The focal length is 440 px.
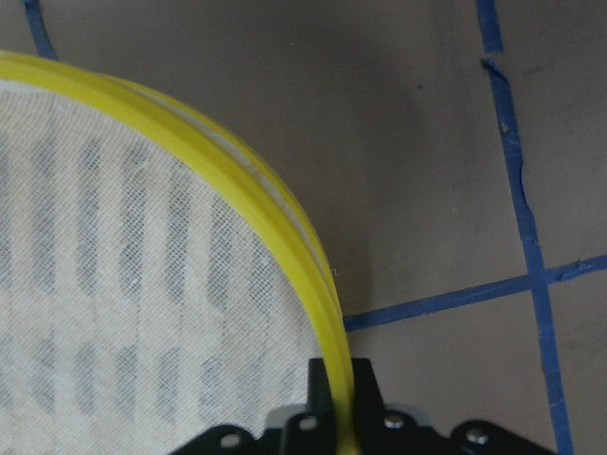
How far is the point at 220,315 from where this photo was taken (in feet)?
0.525

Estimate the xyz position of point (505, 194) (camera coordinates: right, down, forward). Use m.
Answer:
(0.117, -0.019, 0.258)

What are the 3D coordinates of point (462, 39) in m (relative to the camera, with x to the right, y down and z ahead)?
(0.087, -0.104, 0.243)

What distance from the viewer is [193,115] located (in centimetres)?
13.9

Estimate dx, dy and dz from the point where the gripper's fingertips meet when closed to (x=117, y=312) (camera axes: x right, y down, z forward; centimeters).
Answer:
(-8.2, -2.6, 0.3)

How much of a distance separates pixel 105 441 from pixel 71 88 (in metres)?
0.136

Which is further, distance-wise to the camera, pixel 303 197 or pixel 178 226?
pixel 303 197

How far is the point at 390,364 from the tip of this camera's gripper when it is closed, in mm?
130

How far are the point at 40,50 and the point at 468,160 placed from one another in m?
0.253

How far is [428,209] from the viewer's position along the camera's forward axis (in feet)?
0.857

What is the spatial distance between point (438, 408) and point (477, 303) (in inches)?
2.89

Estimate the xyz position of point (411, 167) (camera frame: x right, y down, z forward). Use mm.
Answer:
(61, -35, 257)

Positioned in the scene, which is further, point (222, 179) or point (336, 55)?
point (336, 55)

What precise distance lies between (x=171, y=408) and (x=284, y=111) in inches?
6.48

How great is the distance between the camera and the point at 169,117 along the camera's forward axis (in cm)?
11.4

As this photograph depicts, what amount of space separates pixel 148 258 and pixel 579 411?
28.5cm

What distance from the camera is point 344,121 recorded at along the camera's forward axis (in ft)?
0.831

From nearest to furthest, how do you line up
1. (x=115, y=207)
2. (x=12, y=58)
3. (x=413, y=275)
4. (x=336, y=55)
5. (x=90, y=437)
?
1. (x=12, y=58)
2. (x=115, y=207)
3. (x=90, y=437)
4. (x=336, y=55)
5. (x=413, y=275)

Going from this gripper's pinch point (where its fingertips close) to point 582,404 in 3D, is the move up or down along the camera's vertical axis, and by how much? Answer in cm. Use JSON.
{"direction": "down", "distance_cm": 5.6}

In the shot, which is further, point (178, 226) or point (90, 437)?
point (90, 437)

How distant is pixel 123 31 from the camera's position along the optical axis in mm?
247

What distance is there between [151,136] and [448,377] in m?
0.243

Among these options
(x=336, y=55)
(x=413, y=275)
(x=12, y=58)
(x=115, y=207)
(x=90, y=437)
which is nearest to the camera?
(x=12, y=58)

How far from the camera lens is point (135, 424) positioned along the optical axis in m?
0.172

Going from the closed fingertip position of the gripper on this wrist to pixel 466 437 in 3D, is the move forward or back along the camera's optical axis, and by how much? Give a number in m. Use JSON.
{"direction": "back", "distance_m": 0.055}

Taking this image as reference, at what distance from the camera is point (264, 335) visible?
0.527 ft

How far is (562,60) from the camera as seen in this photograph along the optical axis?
24.4 centimetres
